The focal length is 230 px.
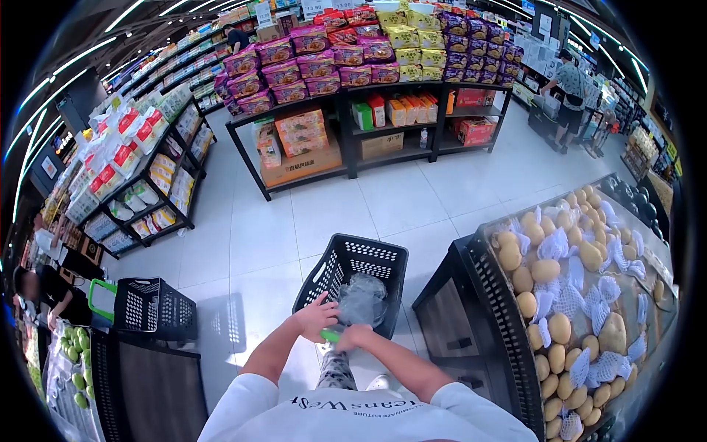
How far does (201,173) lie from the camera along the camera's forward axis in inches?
90.64

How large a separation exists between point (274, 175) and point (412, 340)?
5.177 ft

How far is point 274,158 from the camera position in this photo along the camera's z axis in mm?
1610

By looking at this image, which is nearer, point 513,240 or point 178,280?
point 513,240

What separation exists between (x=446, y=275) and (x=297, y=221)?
1309mm

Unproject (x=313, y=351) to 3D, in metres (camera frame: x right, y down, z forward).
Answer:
(-0.176, 0.742, 1.284)

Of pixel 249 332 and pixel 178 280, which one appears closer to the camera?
pixel 249 332

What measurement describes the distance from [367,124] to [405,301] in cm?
125.3

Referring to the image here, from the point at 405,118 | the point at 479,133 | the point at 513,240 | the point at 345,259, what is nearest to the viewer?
the point at 513,240

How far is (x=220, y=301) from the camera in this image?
152.0 cm

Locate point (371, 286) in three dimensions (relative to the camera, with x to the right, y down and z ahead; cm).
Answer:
(17.6, 32.0, 132.1)

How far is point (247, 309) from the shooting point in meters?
1.458

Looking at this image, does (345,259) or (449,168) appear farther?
(449,168)

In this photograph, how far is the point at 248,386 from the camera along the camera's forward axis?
25.5cm

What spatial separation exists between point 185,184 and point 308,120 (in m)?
1.466

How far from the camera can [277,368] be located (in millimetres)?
346

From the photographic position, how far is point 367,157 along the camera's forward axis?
181.0 cm

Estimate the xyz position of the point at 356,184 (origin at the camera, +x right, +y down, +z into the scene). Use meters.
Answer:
(0.122, -0.421, 1.930)

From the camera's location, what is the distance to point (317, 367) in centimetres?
117.8

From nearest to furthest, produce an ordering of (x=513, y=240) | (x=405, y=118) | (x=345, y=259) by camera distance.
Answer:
(x=513, y=240) → (x=345, y=259) → (x=405, y=118)

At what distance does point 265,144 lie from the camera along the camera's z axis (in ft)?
4.953

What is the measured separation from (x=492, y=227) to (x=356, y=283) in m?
0.928

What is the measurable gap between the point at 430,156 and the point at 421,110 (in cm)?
54.2
